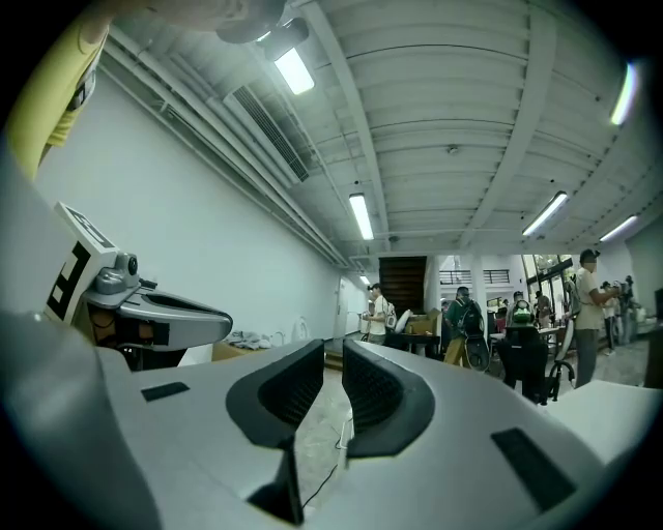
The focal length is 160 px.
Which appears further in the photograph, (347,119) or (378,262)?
(378,262)

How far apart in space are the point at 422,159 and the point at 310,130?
129.5 centimetres

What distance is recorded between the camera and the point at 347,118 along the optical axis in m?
1.188

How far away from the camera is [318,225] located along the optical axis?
3164 mm

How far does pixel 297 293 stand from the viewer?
9.472ft

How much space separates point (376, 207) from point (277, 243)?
1.723m

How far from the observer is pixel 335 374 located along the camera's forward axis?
8.103ft

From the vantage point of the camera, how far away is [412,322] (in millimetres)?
2913

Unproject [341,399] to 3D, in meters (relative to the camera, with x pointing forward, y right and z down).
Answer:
(1.637, 0.112, 1.749)

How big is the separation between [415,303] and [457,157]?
12.437ft

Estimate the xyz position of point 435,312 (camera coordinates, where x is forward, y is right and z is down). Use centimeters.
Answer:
(297.1, 224.2, 106.6)

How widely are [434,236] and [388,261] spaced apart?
1.406 metres

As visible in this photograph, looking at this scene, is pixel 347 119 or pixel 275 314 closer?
pixel 347 119

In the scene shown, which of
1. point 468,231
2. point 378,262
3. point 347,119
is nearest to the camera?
point 347,119

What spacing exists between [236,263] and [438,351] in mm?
3914

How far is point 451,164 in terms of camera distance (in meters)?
1.408

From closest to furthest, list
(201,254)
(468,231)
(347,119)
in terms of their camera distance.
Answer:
(347,119) → (201,254) → (468,231)

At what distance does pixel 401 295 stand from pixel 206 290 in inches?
177.35

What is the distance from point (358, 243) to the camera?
3759 mm

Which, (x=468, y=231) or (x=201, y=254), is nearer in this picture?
(x=201, y=254)

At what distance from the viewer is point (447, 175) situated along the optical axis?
1.574 meters

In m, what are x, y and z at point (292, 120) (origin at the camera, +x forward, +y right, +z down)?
(1.226, -0.403, -1.440)

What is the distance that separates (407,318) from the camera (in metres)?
3.089
